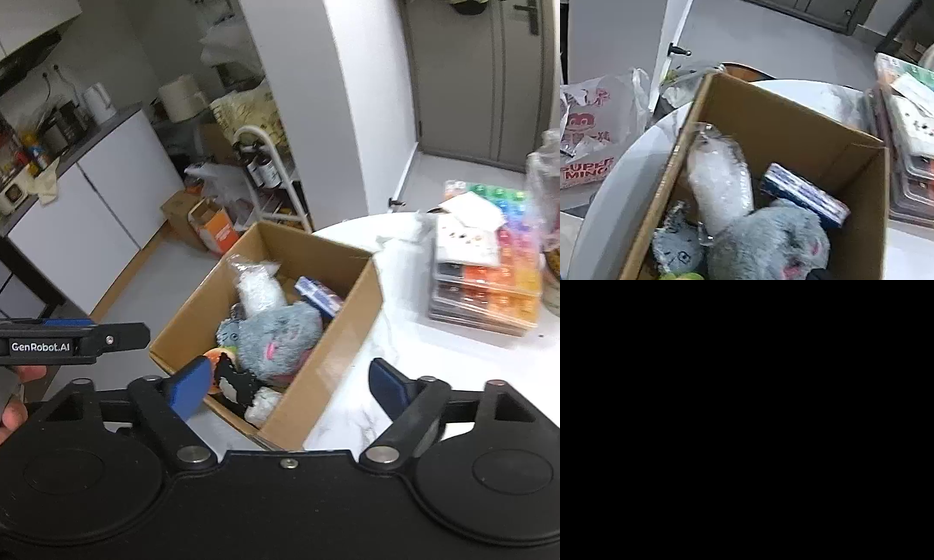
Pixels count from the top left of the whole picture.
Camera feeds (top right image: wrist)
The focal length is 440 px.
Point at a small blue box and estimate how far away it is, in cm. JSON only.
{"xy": [805, 192], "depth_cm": 33.7}
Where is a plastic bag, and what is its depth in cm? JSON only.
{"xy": [583, 136], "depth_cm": 105.1}
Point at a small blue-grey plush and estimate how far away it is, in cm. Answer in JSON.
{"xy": [678, 246], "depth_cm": 31.4}
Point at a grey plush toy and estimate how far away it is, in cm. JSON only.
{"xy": [766, 249], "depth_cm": 28.3}
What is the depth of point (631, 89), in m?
0.996
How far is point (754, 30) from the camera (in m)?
1.765
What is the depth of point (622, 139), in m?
1.057
